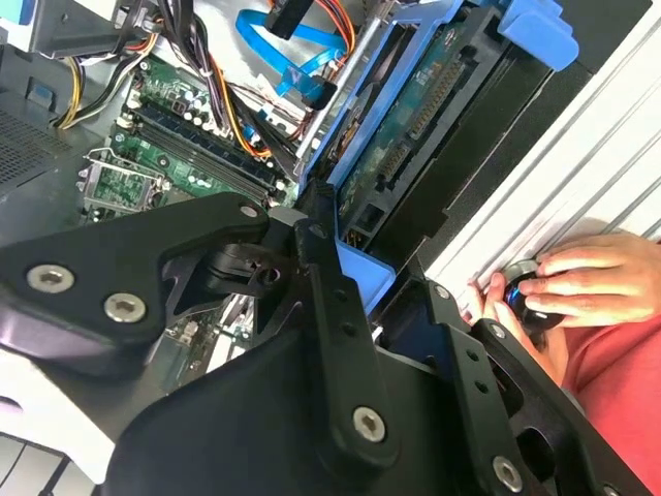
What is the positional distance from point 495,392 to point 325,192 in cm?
9.0

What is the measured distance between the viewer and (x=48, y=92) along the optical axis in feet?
1.211

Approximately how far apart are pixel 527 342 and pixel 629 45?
291 mm

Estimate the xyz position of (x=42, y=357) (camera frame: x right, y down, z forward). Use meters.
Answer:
(-0.043, 0.017, 0.061)

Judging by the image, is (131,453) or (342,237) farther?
(342,237)

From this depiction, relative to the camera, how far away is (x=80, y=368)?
63mm

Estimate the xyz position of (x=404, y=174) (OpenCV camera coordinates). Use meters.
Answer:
(0.023, -0.022, 0.123)

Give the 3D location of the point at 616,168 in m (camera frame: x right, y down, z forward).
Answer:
(0.285, -0.077, 0.402)

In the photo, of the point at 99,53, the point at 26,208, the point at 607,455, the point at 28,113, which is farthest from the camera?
the point at 28,113

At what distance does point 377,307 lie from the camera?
133mm

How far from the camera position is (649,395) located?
1.803 feet

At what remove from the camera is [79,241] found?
7.3 centimetres

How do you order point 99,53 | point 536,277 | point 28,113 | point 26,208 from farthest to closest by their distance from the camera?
point 536,277 > point 28,113 > point 26,208 > point 99,53

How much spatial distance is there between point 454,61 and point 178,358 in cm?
41.6

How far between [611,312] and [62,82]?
0.550m

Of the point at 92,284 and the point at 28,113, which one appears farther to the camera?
the point at 28,113

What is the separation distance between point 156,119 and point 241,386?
0.343 meters

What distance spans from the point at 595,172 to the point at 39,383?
0.472 m

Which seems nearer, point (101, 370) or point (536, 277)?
point (101, 370)

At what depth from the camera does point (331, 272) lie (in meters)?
0.097

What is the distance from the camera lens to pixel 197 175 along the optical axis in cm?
39.4

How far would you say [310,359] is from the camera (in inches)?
2.95

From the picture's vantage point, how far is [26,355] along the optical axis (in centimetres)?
6.0
